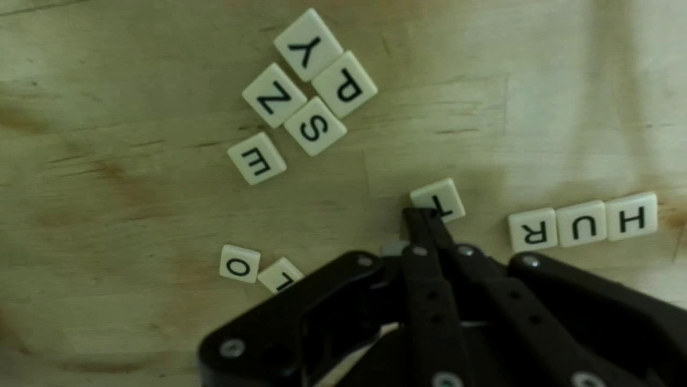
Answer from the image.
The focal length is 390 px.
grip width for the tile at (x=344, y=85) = 0.019 m.
